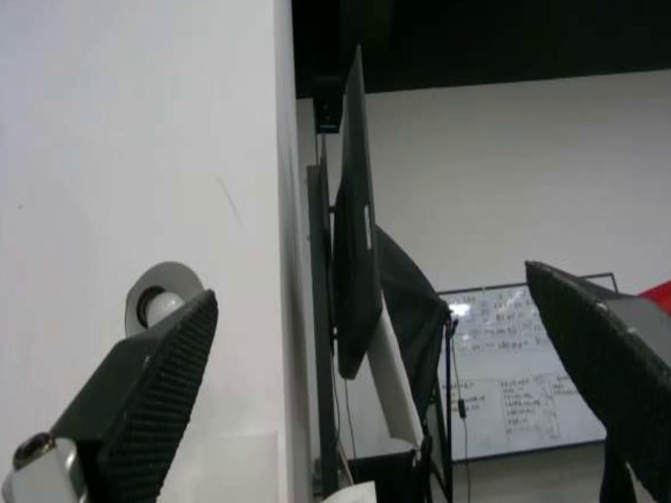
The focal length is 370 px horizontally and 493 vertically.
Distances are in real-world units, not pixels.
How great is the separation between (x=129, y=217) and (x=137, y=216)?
18 mm

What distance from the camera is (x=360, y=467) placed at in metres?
2.487

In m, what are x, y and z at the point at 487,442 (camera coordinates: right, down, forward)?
(1.012, 0.956, 2.437)

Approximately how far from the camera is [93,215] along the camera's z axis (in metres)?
0.893

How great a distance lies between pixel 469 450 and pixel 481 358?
1.562 feet

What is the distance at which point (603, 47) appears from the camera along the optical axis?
11.197ft

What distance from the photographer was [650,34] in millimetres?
3381

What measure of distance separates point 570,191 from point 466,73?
1212mm

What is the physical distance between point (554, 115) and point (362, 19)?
1892 millimetres

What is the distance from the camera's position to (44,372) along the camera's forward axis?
0.790 meters

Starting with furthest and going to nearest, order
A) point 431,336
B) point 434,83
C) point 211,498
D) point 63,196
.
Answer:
point 434,83 → point 431,336 → point 63,196 → point 211,498

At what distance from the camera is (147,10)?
107.2 centimetres

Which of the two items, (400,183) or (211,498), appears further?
(400,183)

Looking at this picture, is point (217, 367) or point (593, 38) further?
point (593, 38)

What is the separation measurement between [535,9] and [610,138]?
1.121m

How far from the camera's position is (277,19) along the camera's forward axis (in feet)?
3.906

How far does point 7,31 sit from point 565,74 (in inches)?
161.73

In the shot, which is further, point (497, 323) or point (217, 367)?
point (497, 323)

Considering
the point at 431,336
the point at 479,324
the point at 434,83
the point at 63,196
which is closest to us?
the point at 63,196

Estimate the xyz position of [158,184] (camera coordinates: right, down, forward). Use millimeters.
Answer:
(-436, -124, 920)

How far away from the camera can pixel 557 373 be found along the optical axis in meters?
2.576

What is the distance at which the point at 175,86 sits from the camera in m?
1.001

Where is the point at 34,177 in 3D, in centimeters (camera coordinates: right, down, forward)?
(-74.2, -13.7, 91.7)
